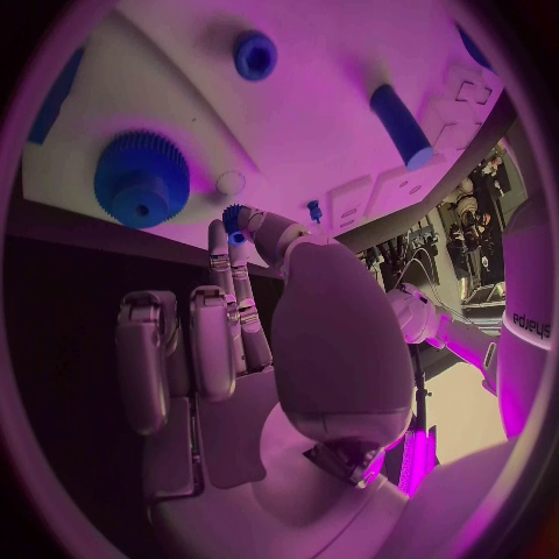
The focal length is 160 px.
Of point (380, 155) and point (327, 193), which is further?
point (327, 193)

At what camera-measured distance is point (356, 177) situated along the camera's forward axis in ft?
0.467

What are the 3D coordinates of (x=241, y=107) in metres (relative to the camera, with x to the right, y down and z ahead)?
(-0.015, -0.062, 0.054)

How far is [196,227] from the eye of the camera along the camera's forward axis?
0.474ft

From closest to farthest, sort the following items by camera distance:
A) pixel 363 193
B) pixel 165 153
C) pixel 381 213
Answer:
pixel 165 153 < pixel 363 193 < pixel 381 213

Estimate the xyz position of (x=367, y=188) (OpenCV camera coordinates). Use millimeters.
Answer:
(106, -84, 151)

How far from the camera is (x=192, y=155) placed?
76 mm

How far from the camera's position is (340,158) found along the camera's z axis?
0.369 feet

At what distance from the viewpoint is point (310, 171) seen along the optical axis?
12.0 cm

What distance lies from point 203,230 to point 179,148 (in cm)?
8.9

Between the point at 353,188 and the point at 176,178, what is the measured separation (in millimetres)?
165

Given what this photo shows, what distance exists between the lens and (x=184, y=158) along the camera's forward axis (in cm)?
7.5

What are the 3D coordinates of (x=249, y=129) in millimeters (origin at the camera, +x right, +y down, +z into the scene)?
(-13, -61, 66)

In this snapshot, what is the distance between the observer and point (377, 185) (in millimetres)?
157

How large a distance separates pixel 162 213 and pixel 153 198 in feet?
0.043

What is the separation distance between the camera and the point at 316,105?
2.38 inches

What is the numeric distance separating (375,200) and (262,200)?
0.523ft

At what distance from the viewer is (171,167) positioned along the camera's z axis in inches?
2.58

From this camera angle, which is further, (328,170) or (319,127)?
(328,170)

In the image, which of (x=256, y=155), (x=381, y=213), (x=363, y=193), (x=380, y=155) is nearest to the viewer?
(x=256, y=155)

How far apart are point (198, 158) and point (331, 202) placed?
14.5 centimetres

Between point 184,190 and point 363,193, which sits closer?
point 184,190

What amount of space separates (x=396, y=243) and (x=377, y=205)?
0.723 m
